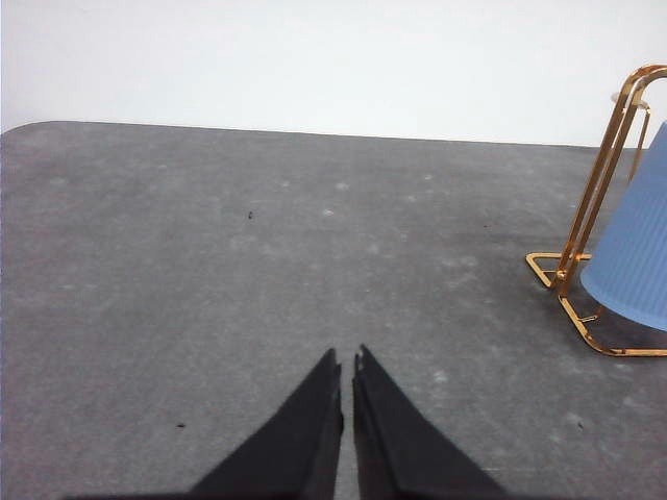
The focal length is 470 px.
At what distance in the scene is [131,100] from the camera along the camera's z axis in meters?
0.665

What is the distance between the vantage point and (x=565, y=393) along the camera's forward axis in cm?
28.7

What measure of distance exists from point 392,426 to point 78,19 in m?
0.711

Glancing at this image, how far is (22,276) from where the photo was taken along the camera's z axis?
13.83 inches

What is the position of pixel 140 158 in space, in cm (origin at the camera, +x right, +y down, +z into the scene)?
(-24.9, -10.9, 57.2)

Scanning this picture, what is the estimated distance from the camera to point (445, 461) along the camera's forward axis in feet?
0.247

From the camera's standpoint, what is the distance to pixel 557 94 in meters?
0.685

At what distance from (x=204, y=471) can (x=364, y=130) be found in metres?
0.560

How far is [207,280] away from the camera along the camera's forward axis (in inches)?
14.28

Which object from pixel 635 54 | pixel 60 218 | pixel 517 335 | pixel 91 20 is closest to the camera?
pixel 517 335

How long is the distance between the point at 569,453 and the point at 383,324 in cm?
13.4

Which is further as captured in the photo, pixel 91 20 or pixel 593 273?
pixel 91 20

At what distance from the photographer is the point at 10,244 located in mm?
389

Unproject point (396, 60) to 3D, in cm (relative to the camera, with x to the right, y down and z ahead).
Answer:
(6.8, -25.9, 65.3)

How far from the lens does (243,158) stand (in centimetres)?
59.6

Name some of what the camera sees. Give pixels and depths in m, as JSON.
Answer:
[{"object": "rack", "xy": [595, 198], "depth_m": 0.329}, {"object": "blue cup", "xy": [636, 260], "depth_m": 0.280}]

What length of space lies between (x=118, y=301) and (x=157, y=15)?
445 mm
